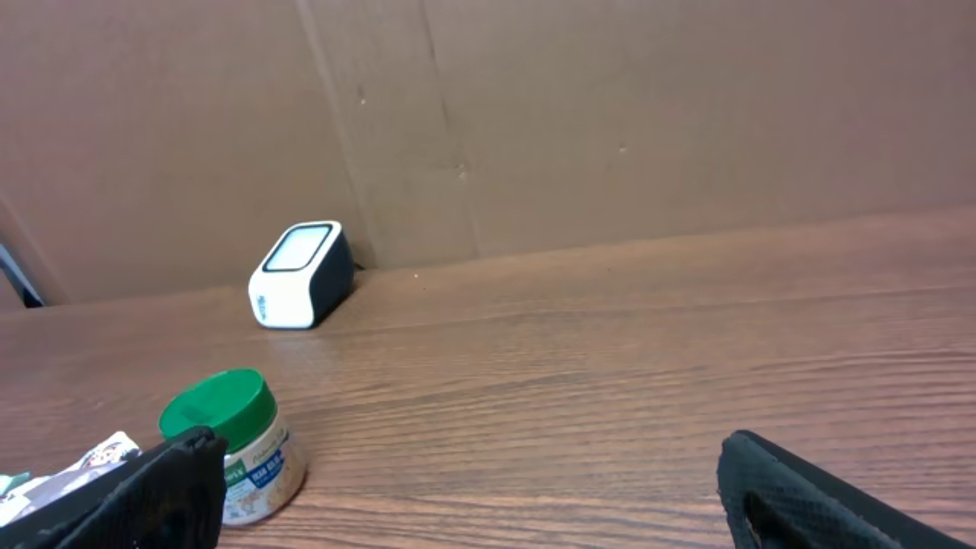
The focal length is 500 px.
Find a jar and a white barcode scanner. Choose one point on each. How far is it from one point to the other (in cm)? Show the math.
Jar: at (229, 403), depth ≈ 31.3 cm
White barcode scanner: at (299, 284), depth ≈ 55.2 cm
Difference across the image ≈ 8.2 cm
Depth difference = 55.2 - 31.3 = 23.9 cm
Straight-line distance = sqrt(difference across the image^2 + depth difference^2) = sqrt(8.2^2 + 23.9^2) = 25.3 cm
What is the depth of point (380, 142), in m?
0.620
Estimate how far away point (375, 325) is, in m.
0.545
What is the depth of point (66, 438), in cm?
46.8
